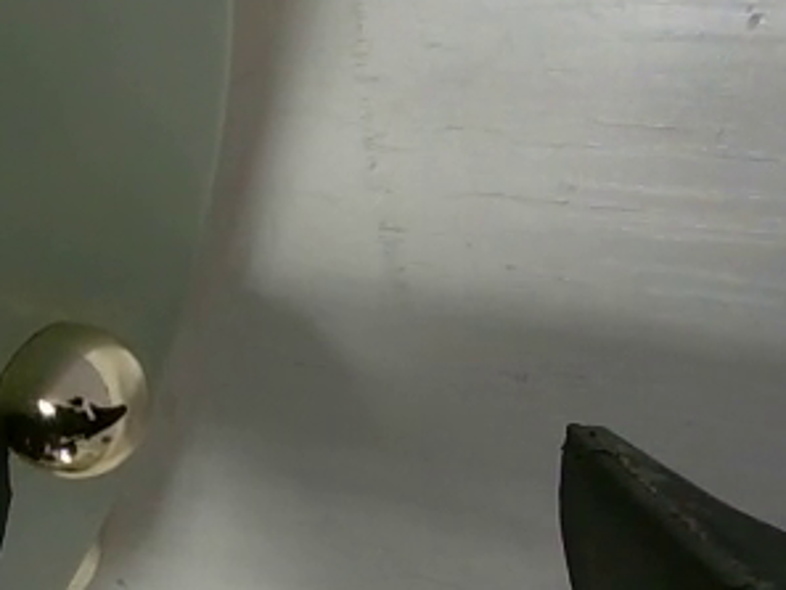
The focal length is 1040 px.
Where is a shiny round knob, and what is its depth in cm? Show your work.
Position in the image: (75, 387)
Endpoints: (7, 369), (142, 430)
Size in the image = sqrt((142 - 7)**2 + (430 - 369)**2) = 148 px
Real size ~ 2.2 cm
Distance = focal length * real size / size in the image = 1040 * 2.2 / 148 = 15.5 cm
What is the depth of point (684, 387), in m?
0.169
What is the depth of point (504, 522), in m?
0.192
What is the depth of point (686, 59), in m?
0.155
